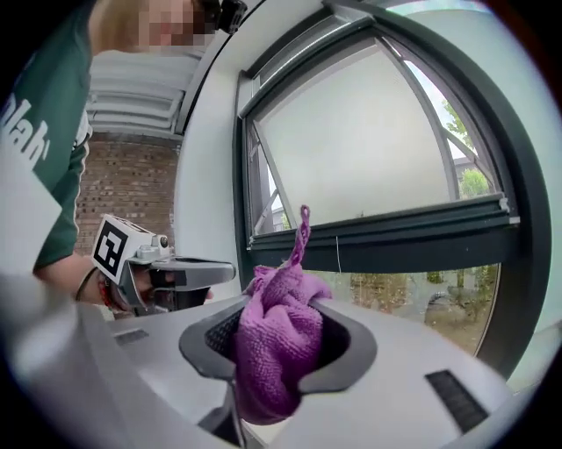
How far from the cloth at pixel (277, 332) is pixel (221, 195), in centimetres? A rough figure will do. Around 63 cm
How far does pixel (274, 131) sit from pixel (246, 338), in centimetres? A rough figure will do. Around 84 cm
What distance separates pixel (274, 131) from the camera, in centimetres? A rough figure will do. Around 64 cm
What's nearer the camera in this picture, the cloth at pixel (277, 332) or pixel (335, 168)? The cloth at pixel (277, 332)
